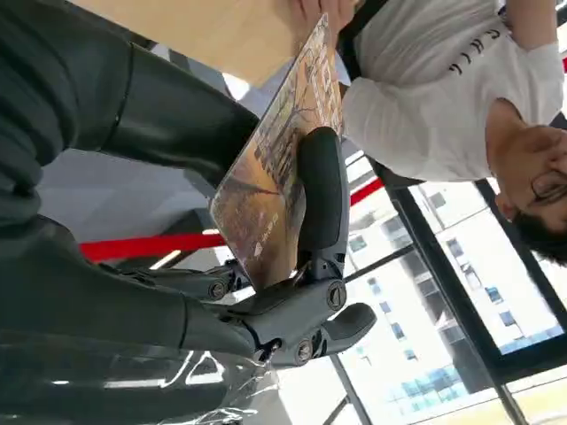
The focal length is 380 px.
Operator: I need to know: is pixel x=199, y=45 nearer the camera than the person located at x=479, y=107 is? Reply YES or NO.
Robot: YES
